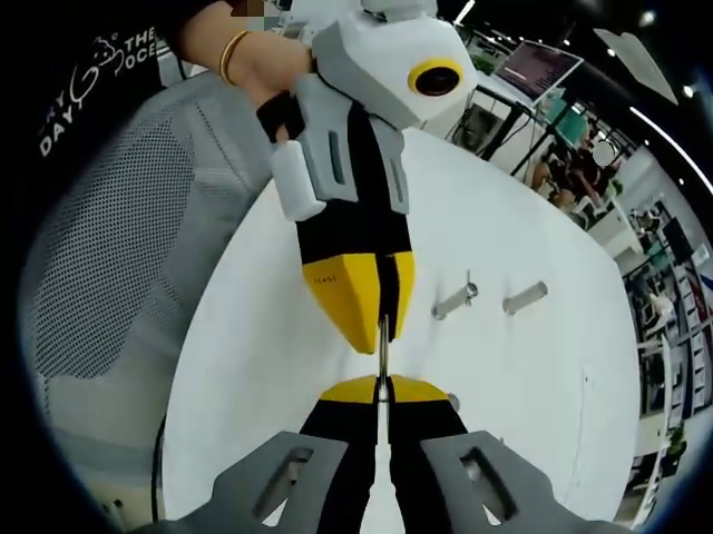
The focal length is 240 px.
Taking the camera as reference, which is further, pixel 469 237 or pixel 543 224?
pixel 543 224

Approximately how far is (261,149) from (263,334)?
237 millimetres

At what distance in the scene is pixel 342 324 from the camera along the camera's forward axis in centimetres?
10.0

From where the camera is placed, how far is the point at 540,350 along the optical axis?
0.26 meters

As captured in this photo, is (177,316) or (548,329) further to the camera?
(548,329)

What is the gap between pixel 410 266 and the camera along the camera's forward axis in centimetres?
12.6

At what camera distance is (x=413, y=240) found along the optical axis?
28.4cm

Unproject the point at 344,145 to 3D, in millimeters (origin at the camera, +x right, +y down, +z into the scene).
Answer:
(-12, -56, 93)

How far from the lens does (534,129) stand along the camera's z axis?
132.0 cm

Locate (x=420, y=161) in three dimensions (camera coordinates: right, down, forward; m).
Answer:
(0.087, -0.195, 0.381)

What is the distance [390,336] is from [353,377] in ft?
0.32

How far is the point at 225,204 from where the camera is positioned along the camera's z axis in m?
0.26

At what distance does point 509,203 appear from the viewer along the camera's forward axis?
41.2 centimetres

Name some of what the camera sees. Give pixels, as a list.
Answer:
- cotter pin (381,361)

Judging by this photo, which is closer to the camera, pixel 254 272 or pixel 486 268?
pixel 254 272

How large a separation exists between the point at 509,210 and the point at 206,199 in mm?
505

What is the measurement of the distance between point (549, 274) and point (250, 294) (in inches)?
18.39

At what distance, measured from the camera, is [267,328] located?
0.625 feet
